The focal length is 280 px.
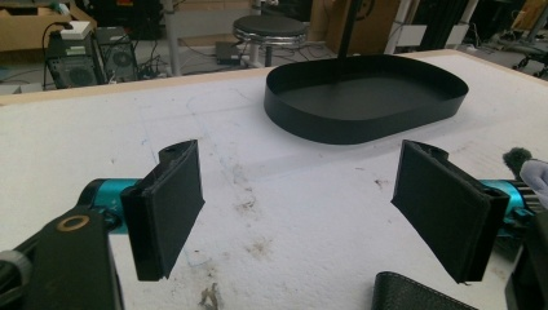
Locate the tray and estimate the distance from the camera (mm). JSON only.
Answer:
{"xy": [362, 97], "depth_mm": 393}

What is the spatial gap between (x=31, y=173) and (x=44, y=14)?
7.034ft

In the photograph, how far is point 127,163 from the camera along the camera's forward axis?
245mm

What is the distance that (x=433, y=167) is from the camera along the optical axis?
8.4cm

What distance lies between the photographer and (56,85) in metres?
1.176

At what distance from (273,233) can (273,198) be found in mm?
34

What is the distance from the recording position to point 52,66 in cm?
113.1

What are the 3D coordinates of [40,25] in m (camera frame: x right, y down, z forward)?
(-1.435, -0.799, 1.712)

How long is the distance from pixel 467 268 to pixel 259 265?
130 mm

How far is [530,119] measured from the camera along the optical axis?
39.0 centimetres

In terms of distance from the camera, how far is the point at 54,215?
19.6 centimetres

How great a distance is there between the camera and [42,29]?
1.717 meters

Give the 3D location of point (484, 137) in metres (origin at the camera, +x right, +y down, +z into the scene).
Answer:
(0.256, -0.021, 0.339)

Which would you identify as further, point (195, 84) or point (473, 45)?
point (473, 45)

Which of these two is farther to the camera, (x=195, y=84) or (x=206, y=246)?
(x=195, y=84)

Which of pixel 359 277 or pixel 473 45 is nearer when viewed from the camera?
pixel 359 277

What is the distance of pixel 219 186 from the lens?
0.764 feet

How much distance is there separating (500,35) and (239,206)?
14.855 feet
